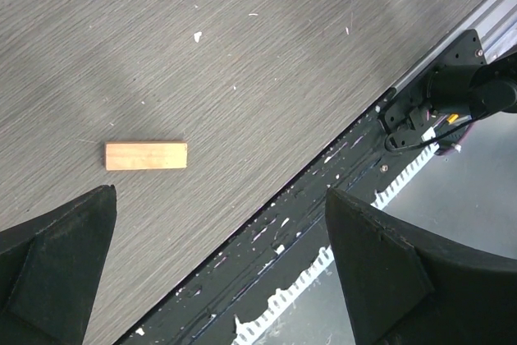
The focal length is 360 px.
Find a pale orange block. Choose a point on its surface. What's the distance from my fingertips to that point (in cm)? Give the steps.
Where the fingertips would meet: at (219, 192), depth ≈ 14.9 cm
Pale orange block: at (127, 155), depth ≈ 32.0 cm
Forward = object depth - fingertip depth = 32.0 - 14.9 = 17.1 cm
Right of the fingertips ≈ -8.6 cm
Down from the fingertips ≈ -1.3 cm
Distance = √(forward² + right² + down²) = √(17.1² + (-8.6)² + (-1.3)²) = 19.2 cm
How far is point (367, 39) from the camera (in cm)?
42.6
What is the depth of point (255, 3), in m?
0.360
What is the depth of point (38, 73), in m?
0.293
